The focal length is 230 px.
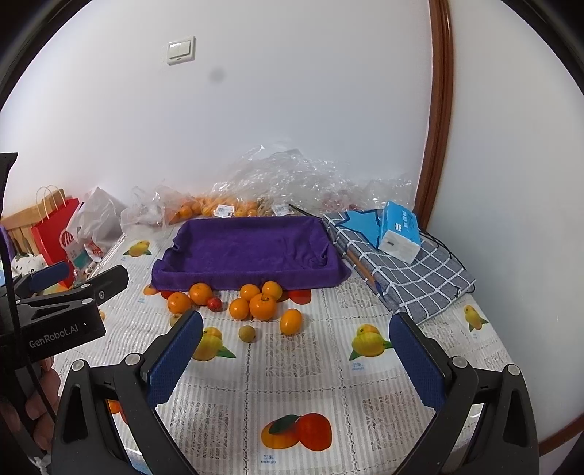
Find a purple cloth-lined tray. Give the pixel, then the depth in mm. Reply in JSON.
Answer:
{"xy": [248, 251], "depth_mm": 479}

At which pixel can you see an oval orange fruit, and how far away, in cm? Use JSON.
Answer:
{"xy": [291, 322], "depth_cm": 31.5}

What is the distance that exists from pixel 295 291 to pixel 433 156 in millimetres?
628

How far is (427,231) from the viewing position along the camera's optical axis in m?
0.715

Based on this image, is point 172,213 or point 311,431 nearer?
point 311,431

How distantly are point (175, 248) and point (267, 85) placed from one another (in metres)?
0.499

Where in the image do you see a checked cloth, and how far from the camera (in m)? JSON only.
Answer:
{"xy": [408, 277], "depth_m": 0.407}

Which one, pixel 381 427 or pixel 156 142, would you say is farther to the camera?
pixel 156 142

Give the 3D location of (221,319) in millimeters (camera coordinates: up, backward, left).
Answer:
(-114, -335, 121)

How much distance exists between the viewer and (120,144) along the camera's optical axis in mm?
534

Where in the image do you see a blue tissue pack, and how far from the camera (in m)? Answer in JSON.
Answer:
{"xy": [399, 230], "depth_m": 0.440}

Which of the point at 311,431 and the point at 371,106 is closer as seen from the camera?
the point at 311,431

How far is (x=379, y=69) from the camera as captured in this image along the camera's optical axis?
18.90 inches

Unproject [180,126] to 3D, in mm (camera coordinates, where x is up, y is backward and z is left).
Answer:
(370, -545, 352)

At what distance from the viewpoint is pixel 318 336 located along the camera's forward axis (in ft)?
1.060

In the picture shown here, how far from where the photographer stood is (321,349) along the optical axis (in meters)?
0.301

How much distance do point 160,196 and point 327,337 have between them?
18.93 inches

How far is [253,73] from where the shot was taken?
1.584 ft

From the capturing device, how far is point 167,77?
44.5 centimetres

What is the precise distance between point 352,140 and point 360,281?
1.429 feet

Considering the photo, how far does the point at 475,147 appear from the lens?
1.432 feet

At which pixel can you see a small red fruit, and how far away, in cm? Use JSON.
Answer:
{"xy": [214, 304], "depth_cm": 33.9}
